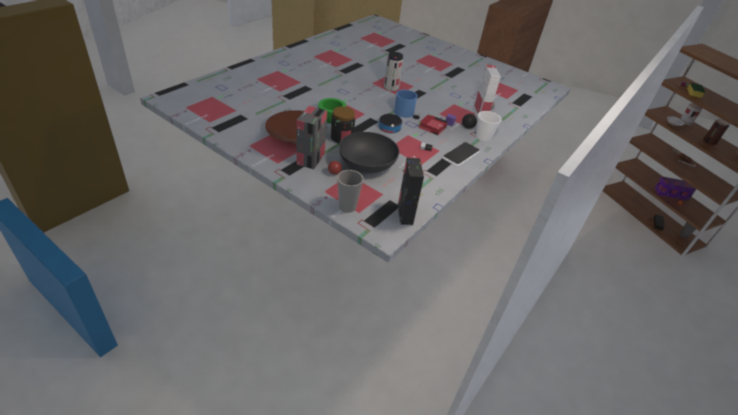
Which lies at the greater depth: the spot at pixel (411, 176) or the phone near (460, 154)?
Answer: The phone near (460, 154).
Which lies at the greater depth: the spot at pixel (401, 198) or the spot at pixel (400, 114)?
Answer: The spot at pixel (400, 114).
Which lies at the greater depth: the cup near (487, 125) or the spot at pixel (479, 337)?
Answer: The spot at pixel (479, 337).
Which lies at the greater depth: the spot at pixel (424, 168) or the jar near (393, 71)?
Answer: The jar near (393, 71).
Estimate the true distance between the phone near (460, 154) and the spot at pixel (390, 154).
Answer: 0.26 m.
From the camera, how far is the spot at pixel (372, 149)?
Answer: 1.59 m.
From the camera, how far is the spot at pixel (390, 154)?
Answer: 1.56 m.
